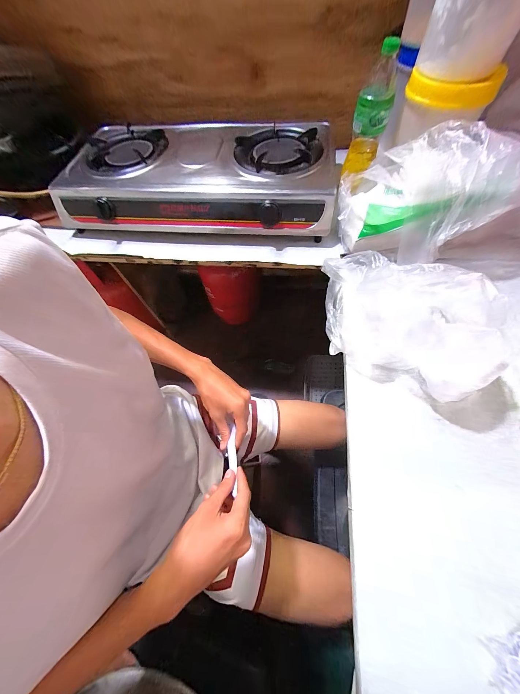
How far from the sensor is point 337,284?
0.52 metres

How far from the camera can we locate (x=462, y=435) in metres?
0.39

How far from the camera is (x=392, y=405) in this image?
433 millimetres

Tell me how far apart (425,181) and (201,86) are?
0.79 metres

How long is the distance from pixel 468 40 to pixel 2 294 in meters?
0.73

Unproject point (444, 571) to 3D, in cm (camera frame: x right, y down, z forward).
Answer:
(25.0, 30.3, 32.2)

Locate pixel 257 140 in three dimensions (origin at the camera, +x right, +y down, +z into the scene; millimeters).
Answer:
(-6, -553, 638)

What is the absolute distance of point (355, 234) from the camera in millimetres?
547

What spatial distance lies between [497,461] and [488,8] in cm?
67.4

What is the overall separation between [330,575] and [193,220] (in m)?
0.81

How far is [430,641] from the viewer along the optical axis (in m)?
0.29

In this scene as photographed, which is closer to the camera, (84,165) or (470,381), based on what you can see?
(470,381)

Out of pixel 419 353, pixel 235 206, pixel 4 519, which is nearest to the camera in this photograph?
pixel 4 519

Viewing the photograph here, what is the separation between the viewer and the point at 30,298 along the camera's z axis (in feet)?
0.67

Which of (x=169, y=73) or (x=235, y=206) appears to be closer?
(x=235, y=206)

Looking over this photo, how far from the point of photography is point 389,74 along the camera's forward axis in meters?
0.45

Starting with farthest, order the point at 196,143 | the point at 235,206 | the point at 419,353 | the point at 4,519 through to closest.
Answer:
the point at 196,143 → the point at 235,206 → the point at 419,353 → the point at 4,519

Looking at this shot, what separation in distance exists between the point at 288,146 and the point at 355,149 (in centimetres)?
17.1

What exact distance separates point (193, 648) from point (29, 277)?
83.8 centimetres

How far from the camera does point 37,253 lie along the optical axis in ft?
0.69

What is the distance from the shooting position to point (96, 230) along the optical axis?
63.1 cm

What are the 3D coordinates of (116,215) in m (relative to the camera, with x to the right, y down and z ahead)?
(-0.364, -0.335, 0.605)
